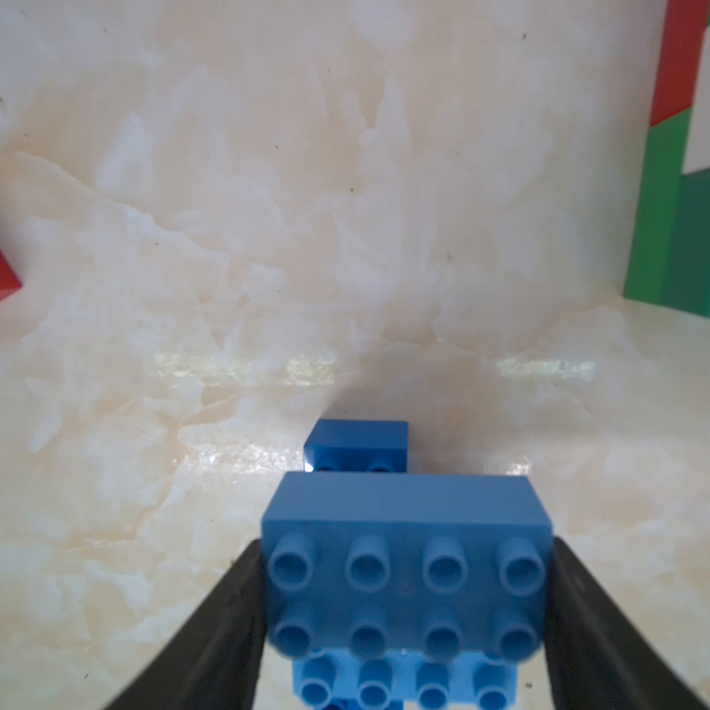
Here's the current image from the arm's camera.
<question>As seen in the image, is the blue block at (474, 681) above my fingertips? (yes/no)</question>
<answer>No.</answer>
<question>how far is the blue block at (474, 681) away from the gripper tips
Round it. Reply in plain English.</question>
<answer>The Euclidean distance from the gripper fingertips to the blue block at (474, 681) is 3 cm.</answer>
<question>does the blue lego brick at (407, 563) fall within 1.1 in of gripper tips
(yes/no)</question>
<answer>yes</answer>
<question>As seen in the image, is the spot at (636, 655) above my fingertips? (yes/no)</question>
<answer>No.</answer>
